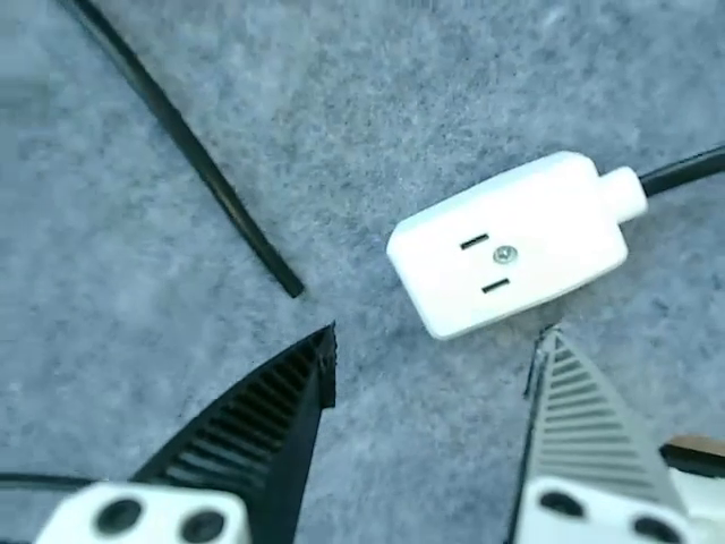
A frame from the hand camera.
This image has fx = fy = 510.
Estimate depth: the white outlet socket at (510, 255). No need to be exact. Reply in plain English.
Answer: The white outlet socket at (510, 255) has a depth from the camera of 12 centimeters.
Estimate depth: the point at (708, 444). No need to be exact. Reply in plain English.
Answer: The point at (708, 444) has a depth from the camera of 15 centimeters.
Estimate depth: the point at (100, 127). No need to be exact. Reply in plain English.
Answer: The point at (100, 127) has a depth from the camera of 13 centimeters.
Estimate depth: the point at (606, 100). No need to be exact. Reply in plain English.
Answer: The point at (606, 100) has a depth from the camera of 12 centimeters.
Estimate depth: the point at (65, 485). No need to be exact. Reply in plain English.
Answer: The point at (65, 485) has a depth from the camera of 18 centimeters.
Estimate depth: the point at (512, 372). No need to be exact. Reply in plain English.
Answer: The point at (512, 372) has a depth from the camera of 15 centimeters.
